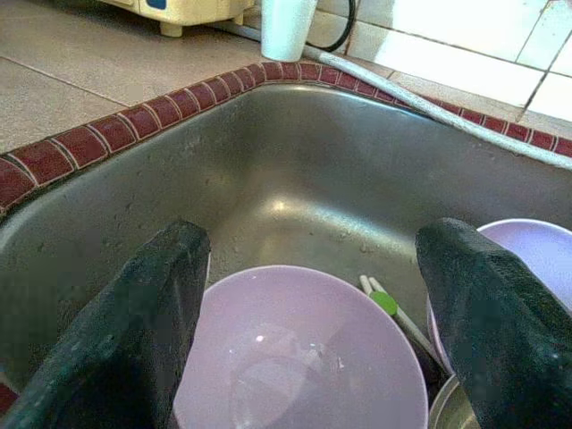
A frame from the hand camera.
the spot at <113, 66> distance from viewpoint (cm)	24.8
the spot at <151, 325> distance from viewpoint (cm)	6.2
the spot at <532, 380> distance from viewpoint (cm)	5.7
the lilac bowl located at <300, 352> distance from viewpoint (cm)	23.2
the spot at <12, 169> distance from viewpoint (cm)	14.2
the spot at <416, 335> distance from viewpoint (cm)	29.7
